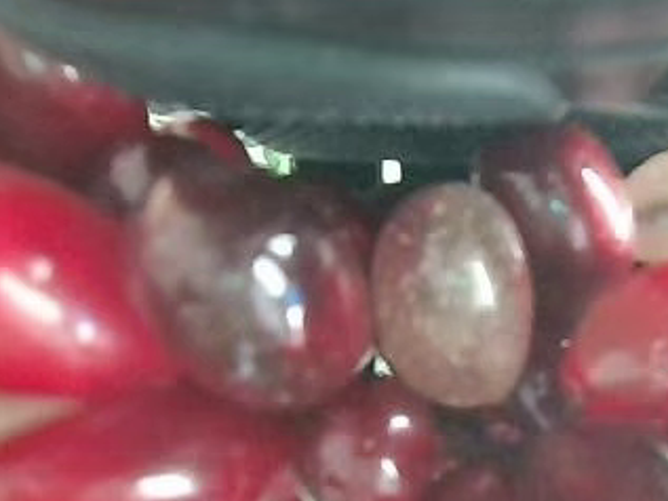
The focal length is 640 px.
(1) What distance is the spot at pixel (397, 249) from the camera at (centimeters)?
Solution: 7.8 centimeters.
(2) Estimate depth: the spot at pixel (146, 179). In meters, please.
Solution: 0.083 meters.
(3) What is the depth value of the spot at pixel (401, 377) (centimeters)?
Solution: 7.7 centimeters.
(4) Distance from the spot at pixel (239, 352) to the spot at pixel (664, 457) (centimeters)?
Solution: 4.9 centimeters.
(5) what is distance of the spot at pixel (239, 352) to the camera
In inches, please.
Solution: 2.9 inches.
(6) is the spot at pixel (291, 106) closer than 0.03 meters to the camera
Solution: No.
